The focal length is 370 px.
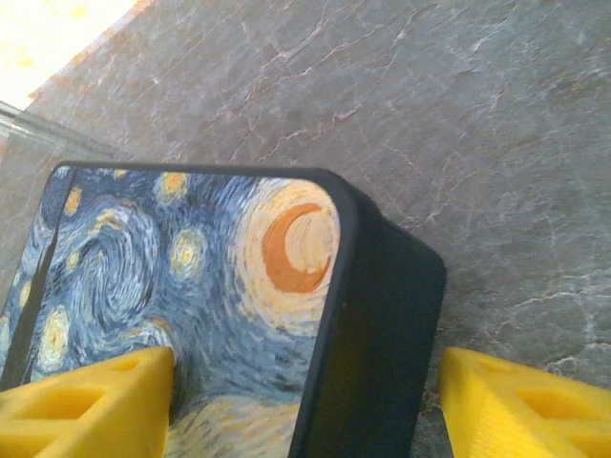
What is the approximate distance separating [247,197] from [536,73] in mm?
116

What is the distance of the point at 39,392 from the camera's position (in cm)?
6.9

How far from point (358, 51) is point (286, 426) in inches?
6.81

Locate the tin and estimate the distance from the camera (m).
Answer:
(191, 267), 0.101 m

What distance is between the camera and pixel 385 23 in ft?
0.594

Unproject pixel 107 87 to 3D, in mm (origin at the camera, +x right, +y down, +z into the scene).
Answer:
(-199, -137, 364)

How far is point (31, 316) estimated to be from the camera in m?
0.149

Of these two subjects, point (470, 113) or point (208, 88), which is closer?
point (470, 113)

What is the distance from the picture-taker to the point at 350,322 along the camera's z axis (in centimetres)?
7.8

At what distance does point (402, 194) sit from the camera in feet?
0.500

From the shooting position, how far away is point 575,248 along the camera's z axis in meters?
0.114

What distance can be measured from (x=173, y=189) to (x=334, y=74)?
0.379 ft

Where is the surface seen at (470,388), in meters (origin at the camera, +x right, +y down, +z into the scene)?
(0.034, 0.034, 0.078)

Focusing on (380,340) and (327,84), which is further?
(327,84)

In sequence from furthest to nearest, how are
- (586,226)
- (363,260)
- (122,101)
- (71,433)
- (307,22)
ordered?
(122,101) > (307,22) > (586,226) > (363,260) > (71,433)

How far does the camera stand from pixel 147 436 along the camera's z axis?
0.256ft

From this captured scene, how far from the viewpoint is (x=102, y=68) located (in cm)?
38.6

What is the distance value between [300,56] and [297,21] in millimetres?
27
